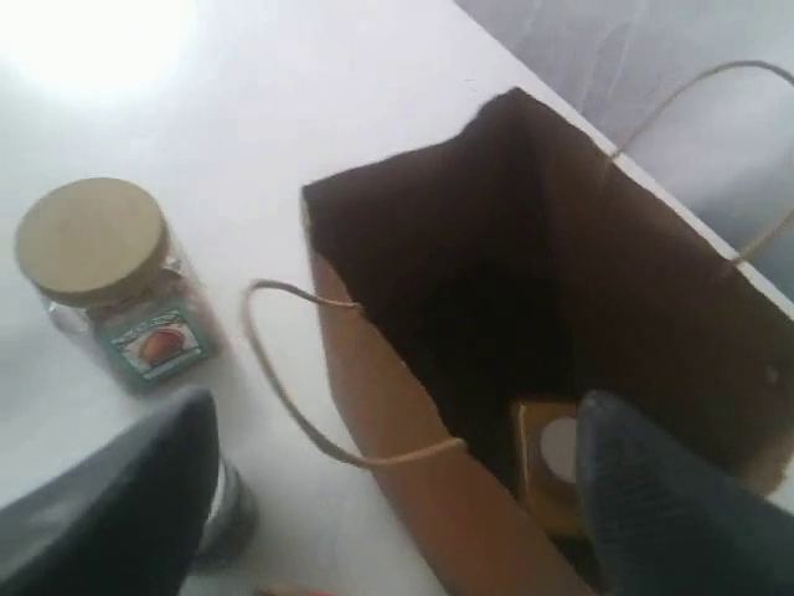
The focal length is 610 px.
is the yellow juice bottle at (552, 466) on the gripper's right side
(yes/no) Yes
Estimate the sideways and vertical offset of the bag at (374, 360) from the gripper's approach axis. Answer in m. 0.008 m to the left, then 0.063 m down
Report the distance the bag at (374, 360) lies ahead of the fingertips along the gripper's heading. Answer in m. 0.145 m
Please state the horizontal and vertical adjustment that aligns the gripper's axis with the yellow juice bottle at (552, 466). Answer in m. 0.092 m to the right, then 0.155 m down
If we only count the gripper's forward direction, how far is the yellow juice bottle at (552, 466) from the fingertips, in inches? 7.4 in
